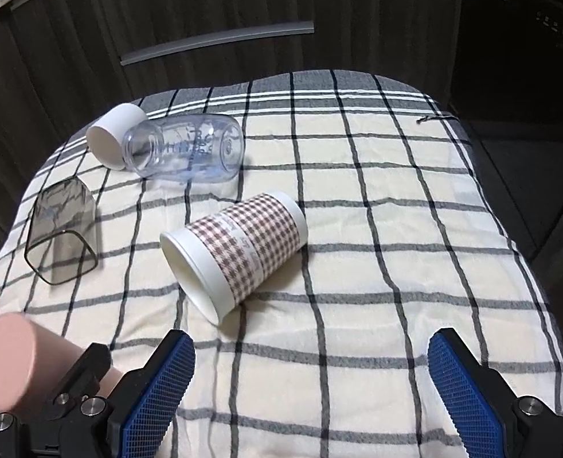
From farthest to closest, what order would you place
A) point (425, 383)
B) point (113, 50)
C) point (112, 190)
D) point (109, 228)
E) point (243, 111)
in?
point (113, 50) → point (243, 111) → point (112, 190) → point (109, 228) → point (425, 383)

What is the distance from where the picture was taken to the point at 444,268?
0.255 meters

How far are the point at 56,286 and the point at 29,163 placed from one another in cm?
99.6

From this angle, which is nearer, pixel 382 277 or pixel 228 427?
pixel 228 427

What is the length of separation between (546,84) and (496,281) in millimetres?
466

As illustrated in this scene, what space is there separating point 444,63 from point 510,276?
89.5 cm

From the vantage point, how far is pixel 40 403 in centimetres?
13.0

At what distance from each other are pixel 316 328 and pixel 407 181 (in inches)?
6.84

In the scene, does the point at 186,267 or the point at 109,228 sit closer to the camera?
the point at 186,267

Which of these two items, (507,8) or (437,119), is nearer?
(437,119)

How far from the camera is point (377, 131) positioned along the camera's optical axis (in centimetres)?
38.4

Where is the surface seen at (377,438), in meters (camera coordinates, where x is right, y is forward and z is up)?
(0.057, 0.183, -0.128)

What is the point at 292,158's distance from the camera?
370 millimetres

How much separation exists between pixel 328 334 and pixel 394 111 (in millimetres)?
300

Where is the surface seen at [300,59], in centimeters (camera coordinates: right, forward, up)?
(4.6, 94.0, 49.1)

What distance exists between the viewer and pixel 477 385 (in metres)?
0.078

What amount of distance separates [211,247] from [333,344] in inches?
4.12

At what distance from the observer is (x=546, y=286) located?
518mm

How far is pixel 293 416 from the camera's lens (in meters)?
0.201

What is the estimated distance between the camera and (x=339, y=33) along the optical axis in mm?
868

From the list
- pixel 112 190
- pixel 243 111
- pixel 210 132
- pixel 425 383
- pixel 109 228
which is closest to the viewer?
pixel 425 383

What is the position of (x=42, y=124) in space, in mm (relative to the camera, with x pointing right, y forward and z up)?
(-886, 1040, 384)

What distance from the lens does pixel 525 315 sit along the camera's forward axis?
215 millimetres
